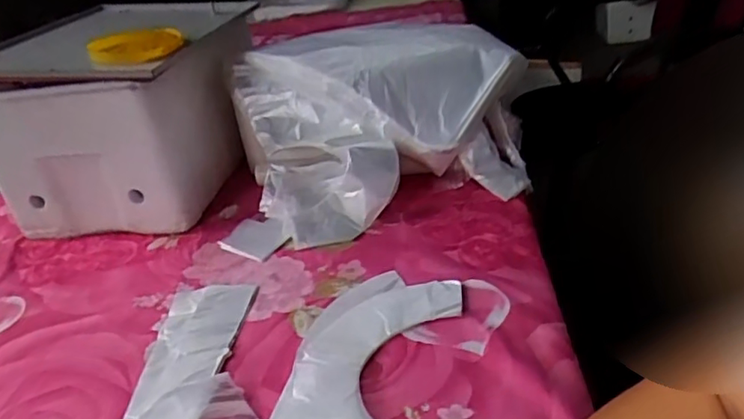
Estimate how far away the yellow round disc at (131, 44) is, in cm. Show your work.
Edge pixels: (87, 53), (188, 40)
Physical size ≈ 14.9 cm
Apparent size = sqrt((188 - 87)^2 + (53 - 40)^2) = 102 px
Focal length ≈ 590 px
Depth = focal length * physical size / apparent size = 590 * 14.9 / 102 = 86.2 cm
